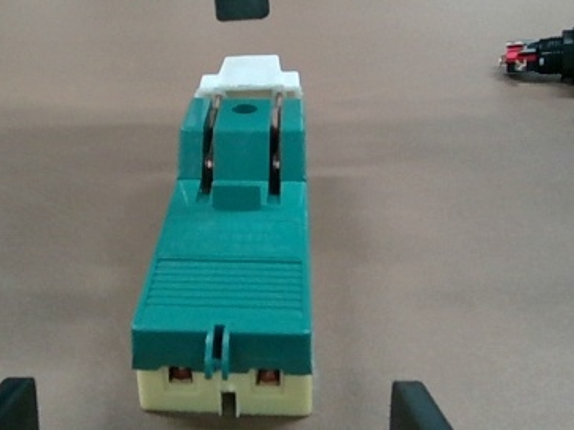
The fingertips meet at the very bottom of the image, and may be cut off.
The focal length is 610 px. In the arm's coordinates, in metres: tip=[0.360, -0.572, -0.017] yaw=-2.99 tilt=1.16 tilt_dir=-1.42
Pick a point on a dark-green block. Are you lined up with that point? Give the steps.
Dark-green block: at (227, 257)
Spot straight below the gripper: (217, 415)
Error right in the image ≈ 0.003 m
Error up in the image ≈ 0.022 m
Image right, in the arm's axes = (cos(yaw), sin(yaw)) = (cos(-2.99), sin(-2.99)) = (-0.989, -0.151)
Image up, in the arm's axes = (-sin(yaw), cos(yaw)) = (0.151, -0.989)
Move = error right · image right + error up · image up = 0.003 · (-0.989, -0.151) + 0.022 · (0.151, -0.989) = (0.000, -0.022) m
New position = tip + move = (0.360, -0.572) + (0.000, -0.022) = (0.360, -0.594) m
Distance to move = √(0.000² + (-0.022)²) = 0.022 m
Lined up (within 0.02 m)? 0.022 ≥ 0.02, so no
